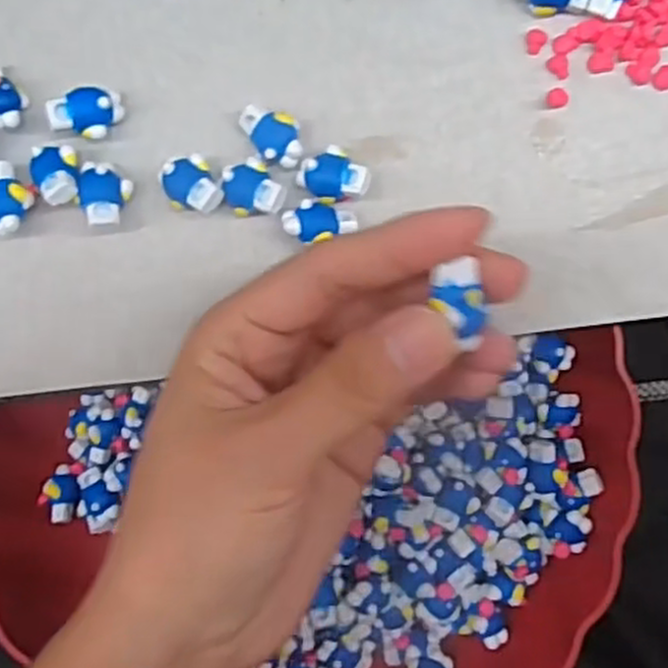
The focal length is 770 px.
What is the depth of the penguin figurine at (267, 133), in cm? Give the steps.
Edges: (238, 125), (298, 125)
Real span ≈ 1.8 cm
Span in pixels = 298 - 238 = 60 px
Distance from the camera = focal length · real span / span in pixels = 770 · 1.8 / 60 = 23.1 cm
